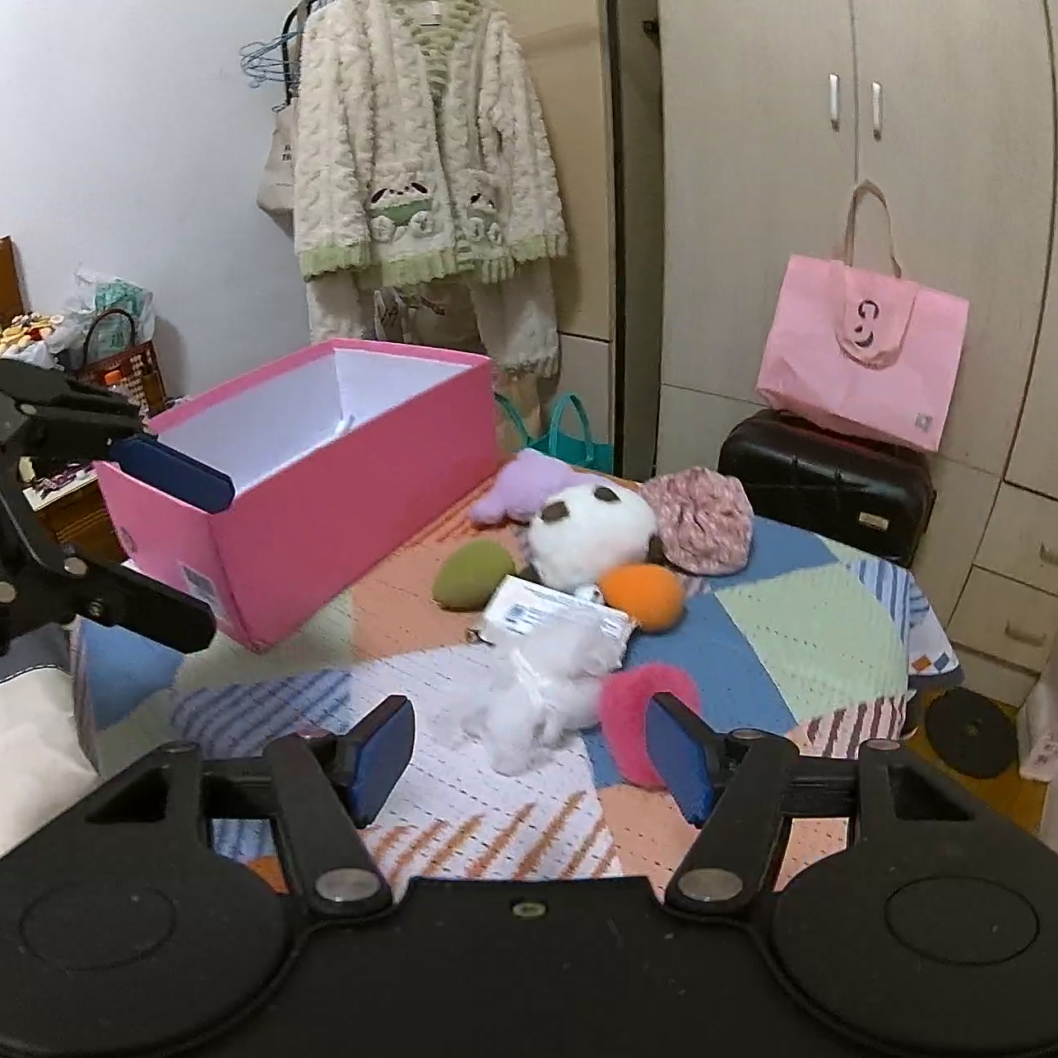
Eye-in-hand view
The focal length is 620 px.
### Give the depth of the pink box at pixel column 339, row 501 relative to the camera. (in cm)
Roughly 38.7 cm.

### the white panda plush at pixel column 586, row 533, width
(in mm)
58 mm or so.

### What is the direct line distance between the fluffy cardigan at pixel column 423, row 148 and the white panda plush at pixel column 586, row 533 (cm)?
Looks like 90.8 cm.

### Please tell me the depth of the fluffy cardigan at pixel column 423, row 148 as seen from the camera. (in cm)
I'd estimate 88.1 cm.

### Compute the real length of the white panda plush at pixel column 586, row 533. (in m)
Roughly 0.085 m at its longest.

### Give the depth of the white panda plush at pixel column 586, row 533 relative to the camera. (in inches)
Roughly 14.7 in from the viewpoint.

